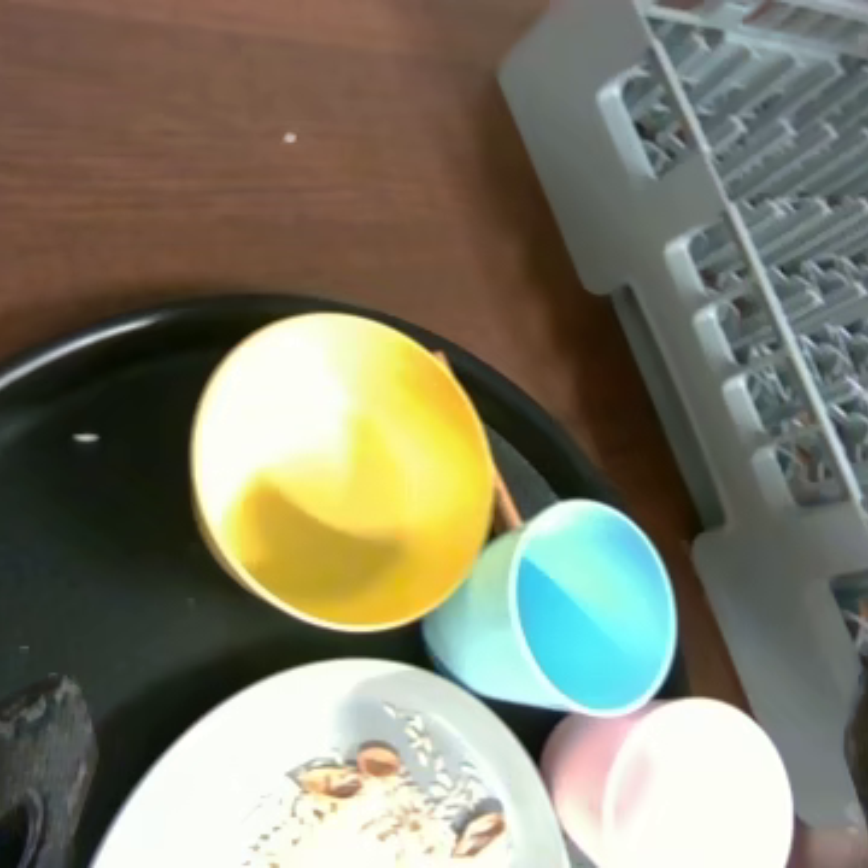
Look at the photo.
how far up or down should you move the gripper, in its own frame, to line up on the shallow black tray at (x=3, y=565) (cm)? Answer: down by 8.2 centimeters
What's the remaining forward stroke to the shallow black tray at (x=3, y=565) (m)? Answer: 0.144 meters
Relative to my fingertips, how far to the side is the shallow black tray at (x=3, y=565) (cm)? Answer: left by 15.8 centimeters
